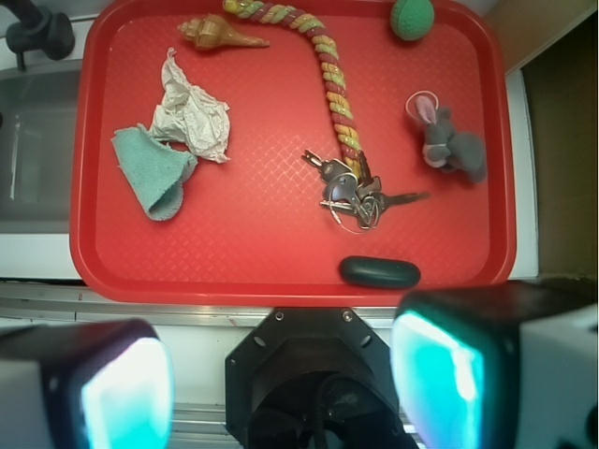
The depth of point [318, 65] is 29.7 centimeters.
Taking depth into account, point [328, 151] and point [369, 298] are 14.2 centimeters apart.
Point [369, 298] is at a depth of 27.6 centimeters.
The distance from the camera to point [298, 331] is 27.6 centimeters.
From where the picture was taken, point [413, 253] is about 29.2 centimeters away.
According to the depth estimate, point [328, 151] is 29.4 centimeters from the camera.
